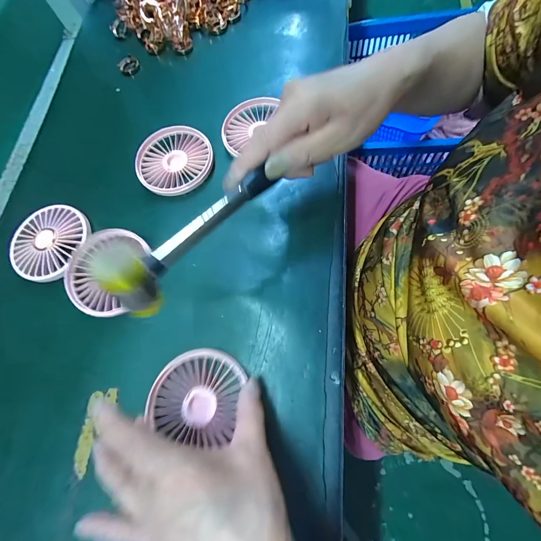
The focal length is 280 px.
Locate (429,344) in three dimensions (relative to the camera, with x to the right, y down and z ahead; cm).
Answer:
(12.0, 5.6, 21.0)

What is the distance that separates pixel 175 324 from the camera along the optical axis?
0.860ft

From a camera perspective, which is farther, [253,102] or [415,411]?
[253,102]

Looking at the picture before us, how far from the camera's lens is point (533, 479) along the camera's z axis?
146 mm

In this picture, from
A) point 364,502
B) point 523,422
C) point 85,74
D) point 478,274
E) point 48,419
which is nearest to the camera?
point 523,422

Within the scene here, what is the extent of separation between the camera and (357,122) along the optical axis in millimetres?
190

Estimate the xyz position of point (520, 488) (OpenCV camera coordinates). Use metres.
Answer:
(0.134, 0.117, 0.149)

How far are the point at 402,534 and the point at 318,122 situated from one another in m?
1.03

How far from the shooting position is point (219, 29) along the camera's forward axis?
378mm

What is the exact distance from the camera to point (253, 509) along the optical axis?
15.7 centimetres

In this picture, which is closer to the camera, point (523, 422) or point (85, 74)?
point (523, 422)

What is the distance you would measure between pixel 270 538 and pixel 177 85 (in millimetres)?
488

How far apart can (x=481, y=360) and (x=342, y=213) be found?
171 millimetres

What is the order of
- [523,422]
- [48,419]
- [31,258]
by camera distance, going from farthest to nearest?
[31,258] > [48,419] > [523,422]

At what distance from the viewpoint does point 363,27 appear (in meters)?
0.84

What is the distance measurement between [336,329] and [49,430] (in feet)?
0.91

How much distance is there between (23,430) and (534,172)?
454 millimetres

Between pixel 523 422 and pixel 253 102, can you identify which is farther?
pixel 253 102

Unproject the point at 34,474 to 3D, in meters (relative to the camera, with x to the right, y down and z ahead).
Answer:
(-0.205, 0.177, 0.241)

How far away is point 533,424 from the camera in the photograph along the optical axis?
148 mm

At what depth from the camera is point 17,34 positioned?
469 mm

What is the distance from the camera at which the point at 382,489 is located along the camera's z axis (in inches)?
31.90

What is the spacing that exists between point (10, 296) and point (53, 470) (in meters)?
0.19
